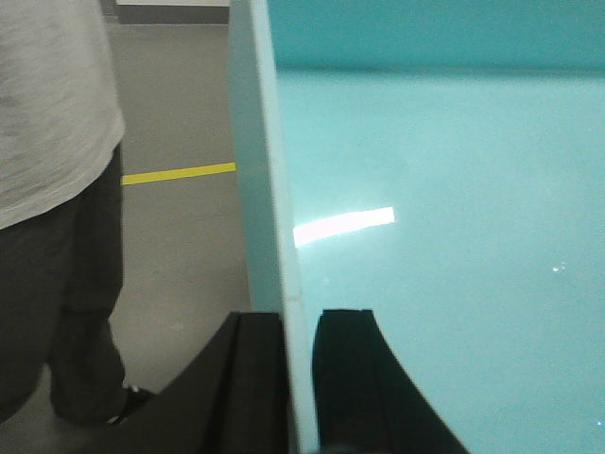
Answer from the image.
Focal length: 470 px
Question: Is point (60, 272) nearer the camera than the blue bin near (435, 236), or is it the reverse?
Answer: The blue bin near (435, 236) sits closer.

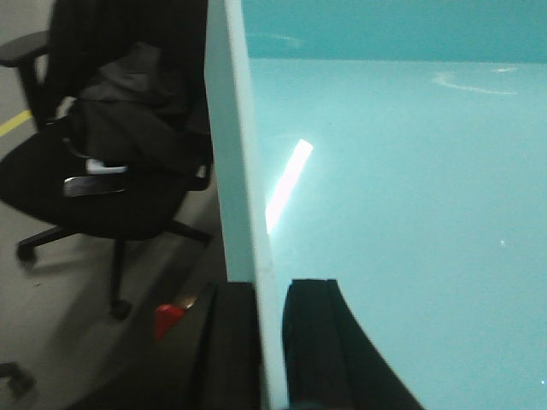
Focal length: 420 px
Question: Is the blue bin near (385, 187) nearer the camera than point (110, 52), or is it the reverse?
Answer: The blue bin near (385, 187) sits closer.

